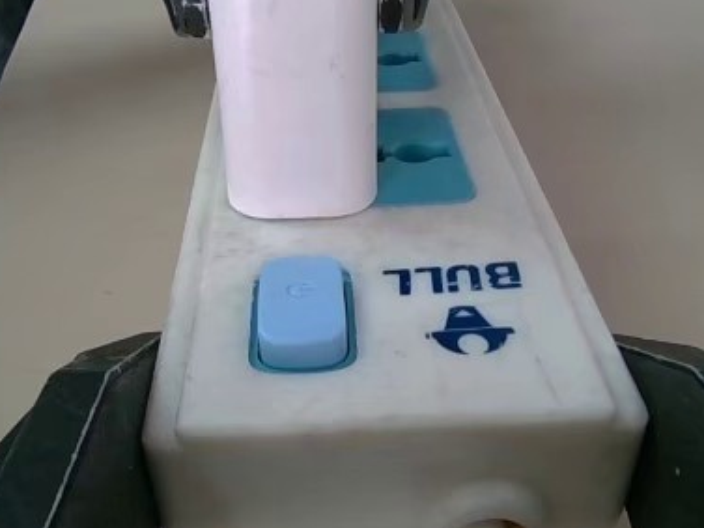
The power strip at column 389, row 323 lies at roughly 3.6 inches from the camera.
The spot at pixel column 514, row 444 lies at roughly 3.2 inches from the camera.
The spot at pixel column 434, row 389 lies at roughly 3.3 inches from the camera.
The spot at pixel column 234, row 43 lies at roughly 3.8 inches from the camera.
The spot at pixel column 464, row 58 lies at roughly 6.0 inches from the camera.
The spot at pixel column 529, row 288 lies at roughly 3.8 inches from the camera.
